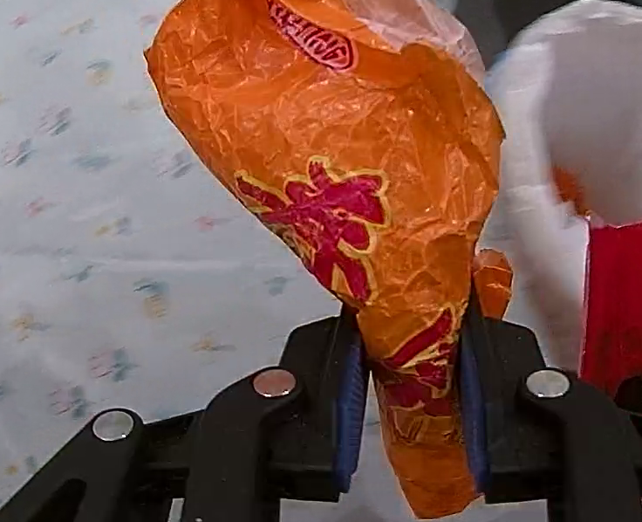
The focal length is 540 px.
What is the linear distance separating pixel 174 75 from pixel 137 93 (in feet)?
0.684

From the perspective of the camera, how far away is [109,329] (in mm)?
249

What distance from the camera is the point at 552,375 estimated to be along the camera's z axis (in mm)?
81

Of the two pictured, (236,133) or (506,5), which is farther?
(506,5)

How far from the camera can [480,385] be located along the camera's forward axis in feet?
0.276

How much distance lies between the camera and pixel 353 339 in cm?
9.5

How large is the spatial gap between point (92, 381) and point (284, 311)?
10.3 cm

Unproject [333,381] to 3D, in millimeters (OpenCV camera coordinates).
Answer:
(2, 20, 87)

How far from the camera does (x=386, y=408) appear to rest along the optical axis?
0.358 feet

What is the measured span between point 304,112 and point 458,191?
3.0cm

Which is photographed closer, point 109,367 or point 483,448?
point 483,448

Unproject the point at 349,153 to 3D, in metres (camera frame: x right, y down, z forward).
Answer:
(0.005, -0.018, 0.088)

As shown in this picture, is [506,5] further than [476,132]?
Yes

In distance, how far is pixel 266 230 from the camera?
26.9 centimetres

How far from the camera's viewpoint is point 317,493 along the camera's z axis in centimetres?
7.5

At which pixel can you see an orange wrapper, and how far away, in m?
[320,133], 0.089 m

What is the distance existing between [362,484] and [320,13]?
0.695 ft

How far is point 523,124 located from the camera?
0.251 metres
